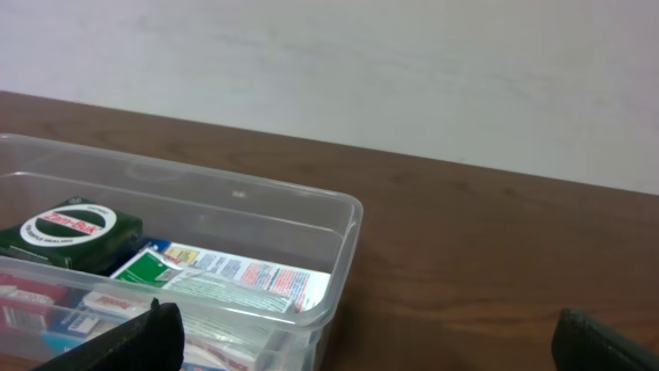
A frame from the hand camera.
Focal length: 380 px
1. For alignment with the dark green Zam-Buk ointment box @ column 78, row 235, would you move the gripper left or right?
left
2. What is the remaining forward travel for the fingers to reach the dark green Zam-Buk ointment box? Give it in inches. A rough figure will do.
6 inches
